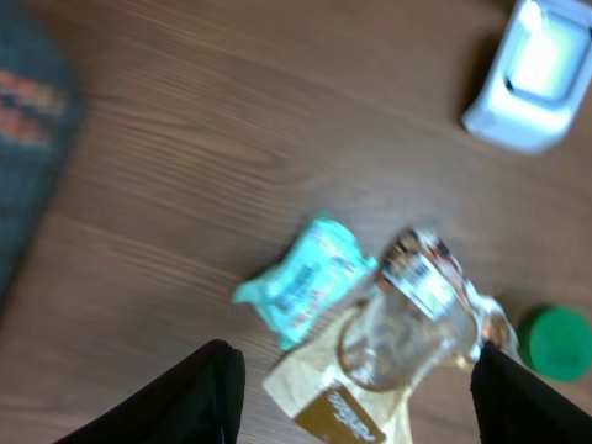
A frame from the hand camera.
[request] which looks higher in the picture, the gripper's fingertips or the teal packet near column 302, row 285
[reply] In the picture, the teal packet near column 302, row 285 appears higher than the gripper's fingertips.
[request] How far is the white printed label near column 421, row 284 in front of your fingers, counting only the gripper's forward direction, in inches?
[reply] About 9.7 inches, forward only.
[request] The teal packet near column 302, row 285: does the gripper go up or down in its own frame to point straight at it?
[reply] To aim directly at the teal packet near column 302, row 285, the end effector must shift, in its own frame, down.
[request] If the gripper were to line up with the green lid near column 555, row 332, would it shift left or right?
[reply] Should be right.
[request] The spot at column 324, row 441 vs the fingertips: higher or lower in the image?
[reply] In the image, the spot at column 324, row 441 appears lower than the fingertips.
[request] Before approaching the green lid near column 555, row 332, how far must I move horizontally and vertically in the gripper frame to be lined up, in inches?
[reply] The in-plane displacement from the gripper axis to the green lid near column 555, row 332 amounts to 7.0 inches right and 6.7 inches down.
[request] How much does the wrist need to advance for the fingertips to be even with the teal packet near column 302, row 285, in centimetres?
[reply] About 23.6 centimetres along the axis.
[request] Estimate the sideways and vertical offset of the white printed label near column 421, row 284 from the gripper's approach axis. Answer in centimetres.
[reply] It's 6.2 centimetres right and 14.8 centimetres down in the gripper's frame.
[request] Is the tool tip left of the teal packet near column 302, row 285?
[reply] No
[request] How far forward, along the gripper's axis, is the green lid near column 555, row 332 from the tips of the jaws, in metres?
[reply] Looks like 0.203 metres.
